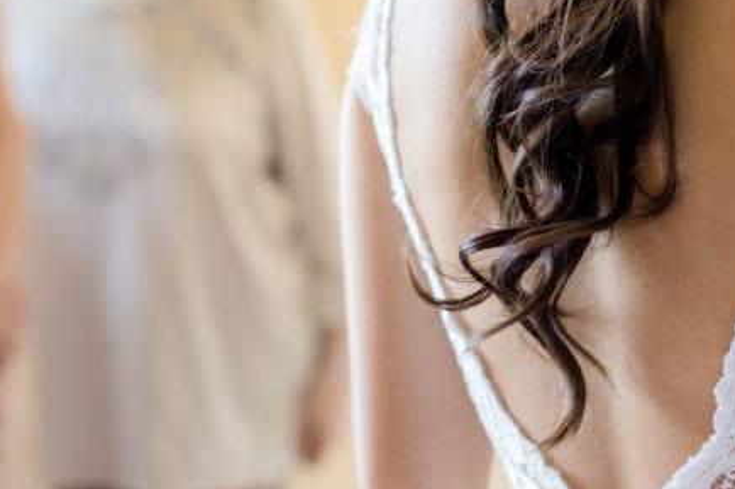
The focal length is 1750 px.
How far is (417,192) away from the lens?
37.1 inches

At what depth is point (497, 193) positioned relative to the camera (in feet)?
2.85

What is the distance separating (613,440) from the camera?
886 millimetres

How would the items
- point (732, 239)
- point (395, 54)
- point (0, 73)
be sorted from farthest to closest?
point (0, 73), point (395, 54), point (732, 239)

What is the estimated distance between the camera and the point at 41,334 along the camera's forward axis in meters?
2.39

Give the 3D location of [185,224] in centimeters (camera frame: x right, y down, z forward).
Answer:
(-23, -3, 227)

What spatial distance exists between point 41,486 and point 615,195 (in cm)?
173

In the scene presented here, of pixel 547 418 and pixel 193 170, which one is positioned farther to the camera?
pixel 193 170

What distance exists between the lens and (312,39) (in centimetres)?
232

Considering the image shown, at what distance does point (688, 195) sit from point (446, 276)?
0.61 feet

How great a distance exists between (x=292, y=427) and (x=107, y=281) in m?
0.32

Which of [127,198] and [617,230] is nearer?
[617,230]

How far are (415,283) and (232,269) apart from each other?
1.39 m

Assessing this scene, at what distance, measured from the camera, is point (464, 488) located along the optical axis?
107 cm

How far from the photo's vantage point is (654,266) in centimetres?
82

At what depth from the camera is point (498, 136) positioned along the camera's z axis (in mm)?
853

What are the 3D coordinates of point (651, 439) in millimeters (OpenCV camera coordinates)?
(141, 97, 864)

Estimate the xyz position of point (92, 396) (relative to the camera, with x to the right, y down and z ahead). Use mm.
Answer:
(-365, 202, 2372)

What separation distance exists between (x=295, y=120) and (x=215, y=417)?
400 millimetres

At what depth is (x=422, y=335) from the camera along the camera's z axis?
1.03 metres

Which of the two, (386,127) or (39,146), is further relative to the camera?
(39,146)

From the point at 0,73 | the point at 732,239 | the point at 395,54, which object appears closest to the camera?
the point at 732,239

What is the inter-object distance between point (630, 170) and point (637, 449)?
16 centimetres
